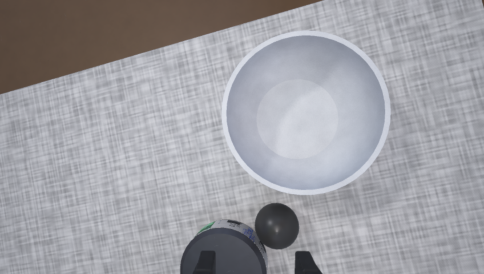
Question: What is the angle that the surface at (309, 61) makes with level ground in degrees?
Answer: ~62 degrees

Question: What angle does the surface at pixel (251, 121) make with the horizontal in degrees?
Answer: ~49 degrees

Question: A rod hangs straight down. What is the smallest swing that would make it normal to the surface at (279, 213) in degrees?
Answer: ~50 degrees

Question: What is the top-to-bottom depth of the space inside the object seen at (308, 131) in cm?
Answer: ~5.7 cm

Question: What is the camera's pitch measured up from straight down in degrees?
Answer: ~8 degrees

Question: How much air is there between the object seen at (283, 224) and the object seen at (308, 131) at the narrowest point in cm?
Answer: ~2.3 cm

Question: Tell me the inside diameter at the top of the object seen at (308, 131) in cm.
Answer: ~12.7 cm

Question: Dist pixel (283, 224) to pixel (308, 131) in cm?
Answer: ~9.7 cm

